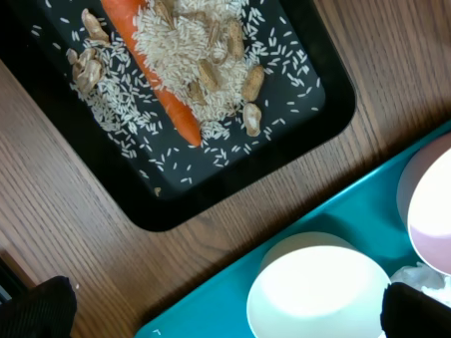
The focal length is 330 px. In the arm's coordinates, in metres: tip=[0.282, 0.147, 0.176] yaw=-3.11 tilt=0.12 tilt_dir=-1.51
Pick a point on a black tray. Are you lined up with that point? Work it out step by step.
Black tray: pixel (3, 19)
Spot straight below the gripper: (229, 148)
Error right in the picture ≈ -0.165 m
Error up in the picture ≈ 0.095 m
Picture right, in the arm's axes = (cos(yaw), sin(yaw)) = (cos(-3.11), sin(-3.11)) = (-1.000, -0.032)
Picture up, in the arm's axes = (-sin(yaw), cos(yaw)) = (0.032, -1.000)
Move = error right · picture right + error up · picture up = -0.165 · (-1.000, -0.032) + 0.095 · (0.032, -1.000) = (0.168, -0.090) m
Target = tip + move = (0.282, 0.147) + (0.168, -0.090) = (0.450, 0.057) m
Distance to move = √(0.168² + (-0.090)²) = 0.191 m
Lined up (within 0.02 m)? 0.191 ≥ 0.02, so no
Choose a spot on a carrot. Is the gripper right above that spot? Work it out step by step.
Carrot: pixel (185, 121)
Spot straight below the gripper: (229, 148)
Error right in the picture ≈ -0.034 m
Error up in the picture ≈ 0.024 m
Picture right, in the arm's axes = (cos(yaw), sin(yaw)) = (cos(-3.11), sin(-3.11)) = (-1.000, -0.032)
Picture up, in the arm's axes = (-sin(yaw), cos(yaw)) = (0.032, -1.000)
Move = error right · picture right + error up · picture up = -0.034 · (-1.000, -0.032) + 0.024 · (0.032, -1.000) = (0.035, -0.023) m
Target = tip + move = (0.282, 0.147) + (0.035, -0.023) = (0.317, 0.124) m
Distance to move = √(0.035² + (-0.023)²) = 0.042 m
Lined up (within 0.02 m)? 0.042 ≥ 0.02, so no
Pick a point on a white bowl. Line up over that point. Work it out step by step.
White bowl: pixel (315, 295)
Spot straight below the gripper: (229, 148)
Error right in the picture ≈ 0.084 m
Error up in the picture ≈ -0.142 m
Picture right, in the arm's axes = (cos(yaw), sin(yaw)) = (cos(-3.11), sin(-3.11)) = (-1.000, -0.032)
Picture up, in the arm's axes = (-sin(yaw), cos(yaw)) = (0.032, -1.000)
Move = error right · picture right + error up · picture up = 0.084 · (-1.000, -0.032) + (-0.142) · (0.032, -1.000) = (-0.089, 0.139) m
Target = tip + move = (0.282, 0.147) + (-0.089, 0.139) = (0.193, 0.286) m
Distance to move = √((-0.089)² + 0.139²) = 0.165 m
Lined up already (within 0.02 m)? 0.165 ≥ 0.02, so no
